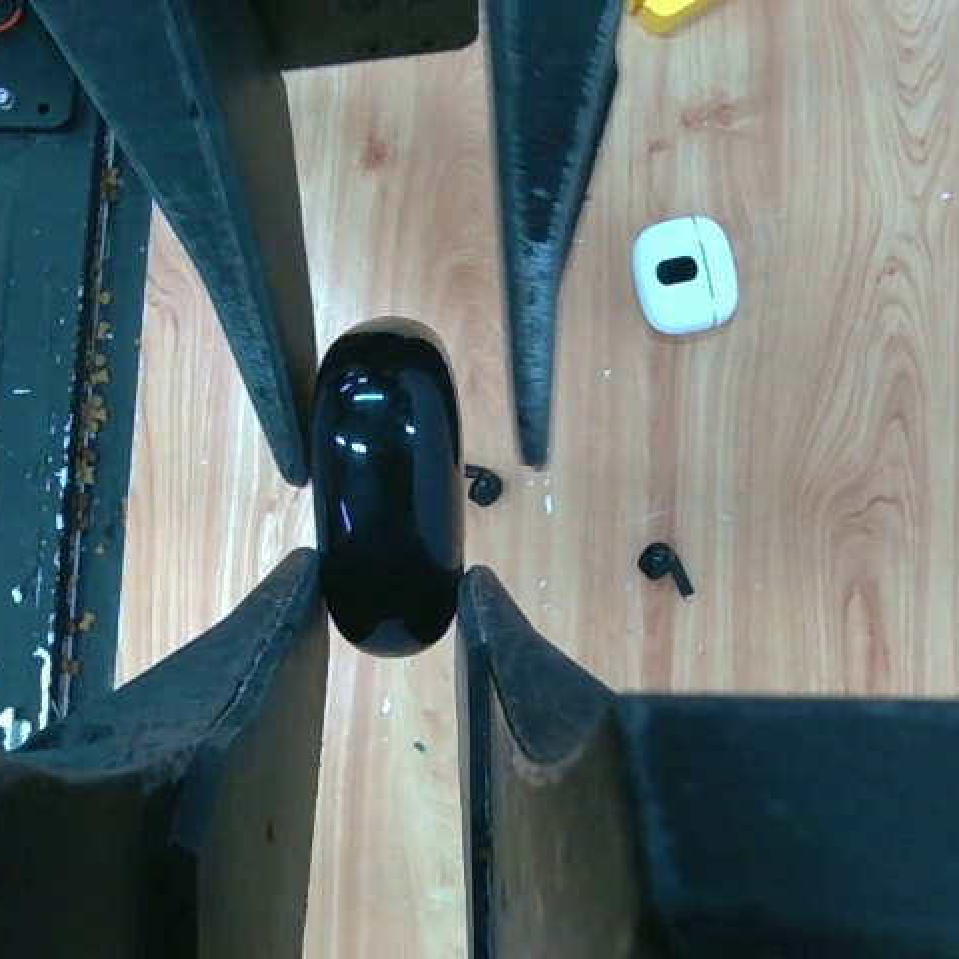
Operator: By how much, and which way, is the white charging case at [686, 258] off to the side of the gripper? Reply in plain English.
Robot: Best guess: 12.6 cm to the right.
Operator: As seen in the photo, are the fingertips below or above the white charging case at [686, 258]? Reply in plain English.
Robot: In the photo, the fingertips are below the white charging case at [686, 258].
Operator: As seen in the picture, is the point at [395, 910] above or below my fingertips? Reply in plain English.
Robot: In the picture, the point at [395, 910] is below the fingertips.
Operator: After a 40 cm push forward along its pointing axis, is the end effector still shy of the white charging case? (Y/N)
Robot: N
